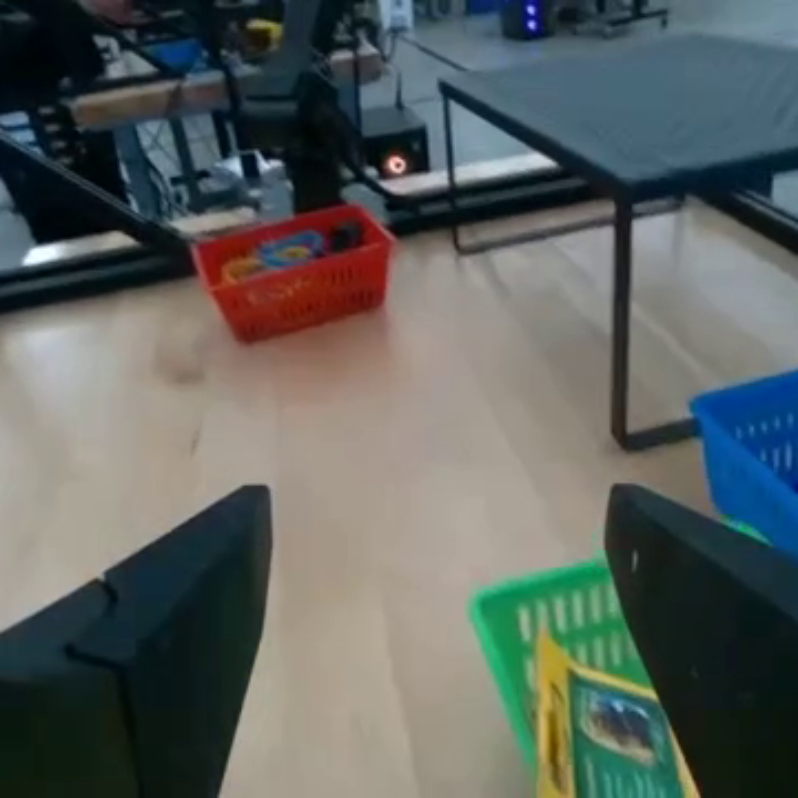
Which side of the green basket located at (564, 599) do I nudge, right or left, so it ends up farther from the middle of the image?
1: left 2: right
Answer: 1: left
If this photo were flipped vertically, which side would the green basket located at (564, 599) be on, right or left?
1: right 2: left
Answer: 1: right
